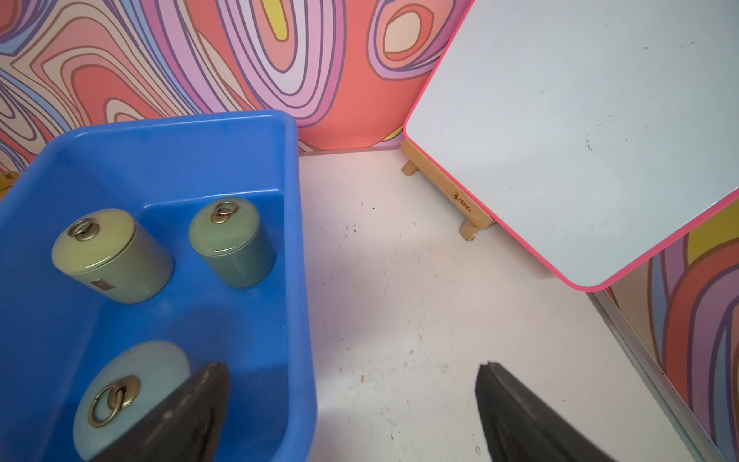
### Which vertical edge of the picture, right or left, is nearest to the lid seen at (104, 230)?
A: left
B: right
A

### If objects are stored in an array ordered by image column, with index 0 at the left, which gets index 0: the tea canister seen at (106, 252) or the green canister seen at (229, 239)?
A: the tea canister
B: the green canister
A

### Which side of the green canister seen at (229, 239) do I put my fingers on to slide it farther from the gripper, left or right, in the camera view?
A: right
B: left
A

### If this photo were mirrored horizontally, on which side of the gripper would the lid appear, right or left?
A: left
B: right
B

